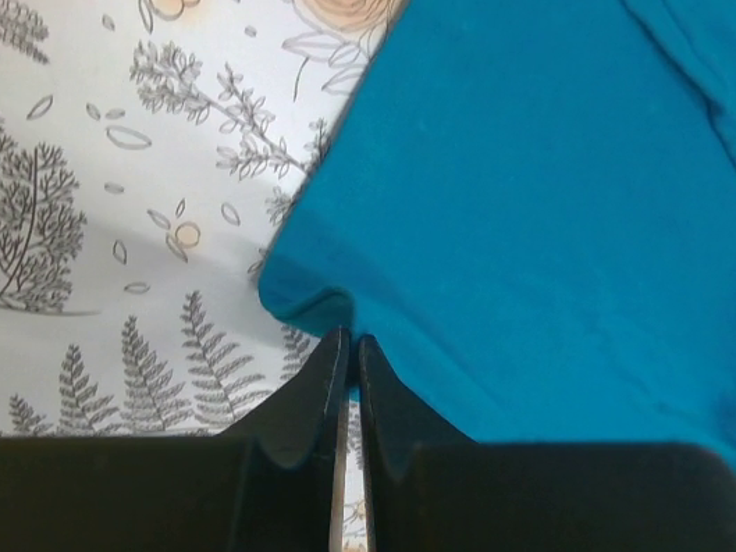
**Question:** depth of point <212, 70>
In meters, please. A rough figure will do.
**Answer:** 0.15

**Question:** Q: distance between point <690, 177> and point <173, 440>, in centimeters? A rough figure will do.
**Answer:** 31

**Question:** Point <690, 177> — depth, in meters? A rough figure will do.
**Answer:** 0.28

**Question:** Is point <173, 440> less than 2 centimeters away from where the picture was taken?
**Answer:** No.

